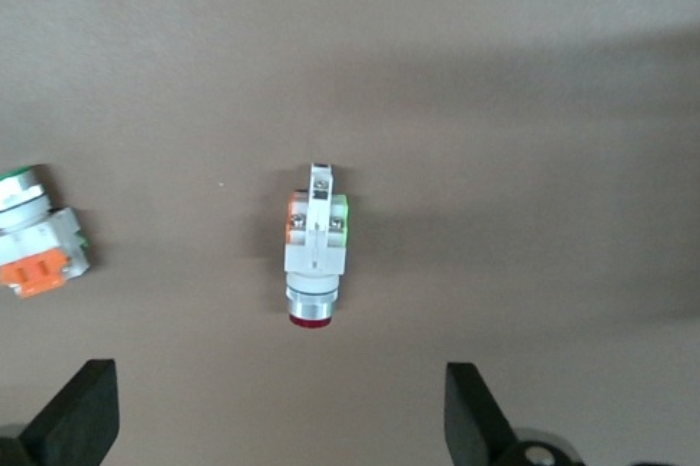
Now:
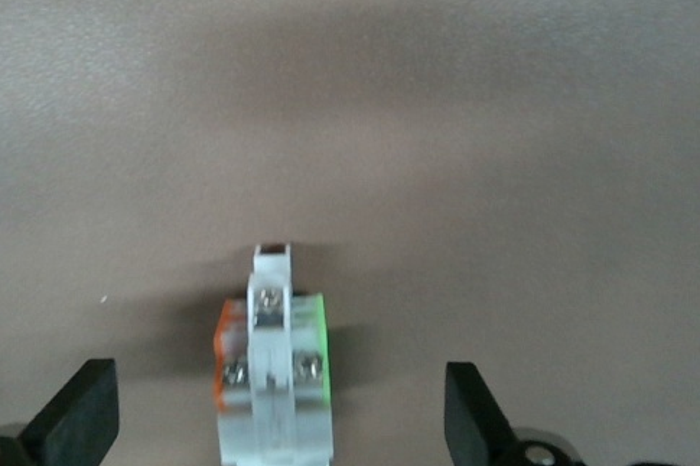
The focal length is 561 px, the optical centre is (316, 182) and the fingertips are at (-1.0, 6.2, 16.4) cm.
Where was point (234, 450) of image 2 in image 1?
[292, 264]
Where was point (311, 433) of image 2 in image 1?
[333, 259]
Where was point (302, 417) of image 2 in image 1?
[330, 249]
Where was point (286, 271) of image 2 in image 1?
[329, 176]
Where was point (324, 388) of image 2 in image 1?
[343, 236]
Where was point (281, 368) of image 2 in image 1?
[323, 221]
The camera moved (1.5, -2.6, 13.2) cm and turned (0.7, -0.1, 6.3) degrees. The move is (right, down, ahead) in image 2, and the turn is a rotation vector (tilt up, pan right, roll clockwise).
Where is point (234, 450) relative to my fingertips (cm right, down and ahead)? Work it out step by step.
Same point in image 1: (292, 264)
Lens distortion: small
Without the rotation = (292, 264) rotated by (-0.7, 0.1, -6.3) degrees = (302, 273)
Parallax in y = 273 − 450 = -177 px
Pixels from centre = 273 − 182 = 91 px
Depth = (focal length × move down − pixels from centre × move ahead) / parallax = (561 × (-2.6) − 91 × 13.2) / (-177) = (-1458.6 − 1201.2) / (-177) = -2659.8 / (-177) = 15.0 cm
Right of the camera = (x − centre x) × depth / focal length = (234 − 316) × 15.0 / 561 = -2.2 cm
Down from the camera = (y − centre y) × depth / focal length = (450 − 182) × 15.0 / 561 = 7.2 cm
From the fingertips = (right, down, depth) − fingertips = (-2.2, 7.2, 15.0) − (-1.0, 6.2, 16.4) = (-1.2, 1.0, -1.4) cm
Is that point where the fingertips would close? yes
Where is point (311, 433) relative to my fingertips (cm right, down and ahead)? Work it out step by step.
Same point in image 1: (333, 259)
Lens distortion: small
Without the rotation = (333, 259) rotated by (-0.7, 0.1, -6.3) degrees = (343, 264)
Parallax in y = 264 − 433 = -169 px
Pixels from centre = 264 − 182 = 82 px
Depth = (focal length × move down − pixels from centre × move ahead) / parallax = (561 × (-2.6) − 82 × 13.2) / (-169) = (-1458.6 − 1082.4) / (-169) = -2541 / (-169) = 15.0 cm
Right of the camera = (x − centre x) × depth / focal length = (311 − 316) × 15.0 / 561 = -0.1 cm
Down from the camera = (y − centre y) × depth / focal length = (433 − 182) × 15.0 / 561 = 6.7 cm
From the fingertips = (right, down, depth) − fingertips = (-0.1, 6.7, 15.0) − (-1.0, 6.2, 16.4) = (0.9, 0.5, -1.4) cm
Is that point where the fingertips would close? yes
